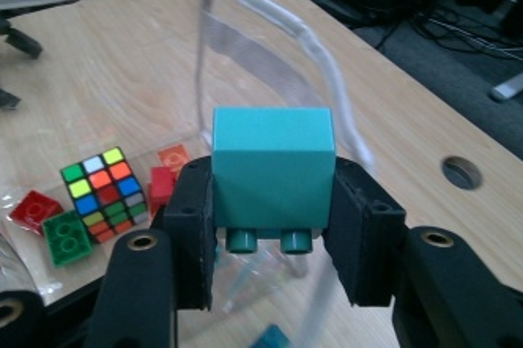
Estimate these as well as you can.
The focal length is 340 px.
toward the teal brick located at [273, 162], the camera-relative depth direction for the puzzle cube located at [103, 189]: closer
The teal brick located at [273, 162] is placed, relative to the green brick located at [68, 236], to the right in this shot.
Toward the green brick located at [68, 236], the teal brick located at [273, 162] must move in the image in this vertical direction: down.
